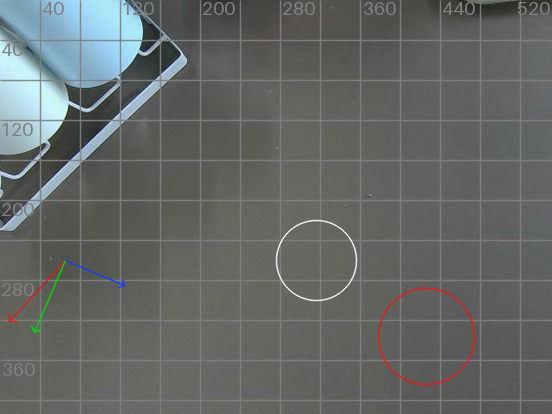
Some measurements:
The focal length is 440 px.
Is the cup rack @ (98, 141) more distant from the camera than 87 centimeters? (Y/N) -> N.
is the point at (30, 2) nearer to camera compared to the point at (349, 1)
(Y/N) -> Y.
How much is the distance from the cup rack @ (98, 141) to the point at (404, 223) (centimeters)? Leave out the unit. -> 28.2
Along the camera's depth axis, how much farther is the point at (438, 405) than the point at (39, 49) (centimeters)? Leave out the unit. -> 5.5
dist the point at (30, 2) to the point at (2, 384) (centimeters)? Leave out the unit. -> 31.9
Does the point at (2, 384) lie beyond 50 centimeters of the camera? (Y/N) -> N.
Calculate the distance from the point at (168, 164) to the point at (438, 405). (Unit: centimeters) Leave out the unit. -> 30.3
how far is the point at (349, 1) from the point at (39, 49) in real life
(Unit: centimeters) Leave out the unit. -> 25.7
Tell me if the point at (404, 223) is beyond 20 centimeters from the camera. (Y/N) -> Y.
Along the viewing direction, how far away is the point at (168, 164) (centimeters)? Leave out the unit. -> 40.0
